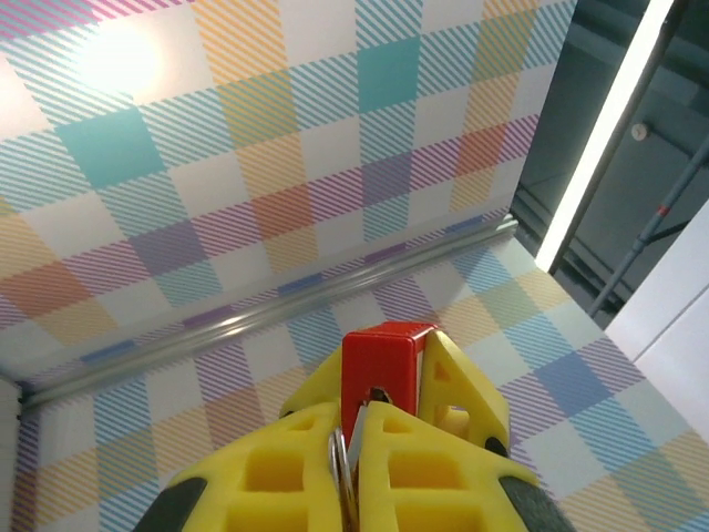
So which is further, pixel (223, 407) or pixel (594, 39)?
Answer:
Pixel (594, 39)
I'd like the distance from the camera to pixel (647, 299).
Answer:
Approx. 189.8 cm
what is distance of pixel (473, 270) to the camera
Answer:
Approx. 86.5 cm
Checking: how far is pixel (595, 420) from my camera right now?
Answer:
Approx. 66.8 cm
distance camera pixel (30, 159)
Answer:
Approx. 47.1 cm
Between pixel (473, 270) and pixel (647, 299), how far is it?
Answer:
Approx. 149.3 cm
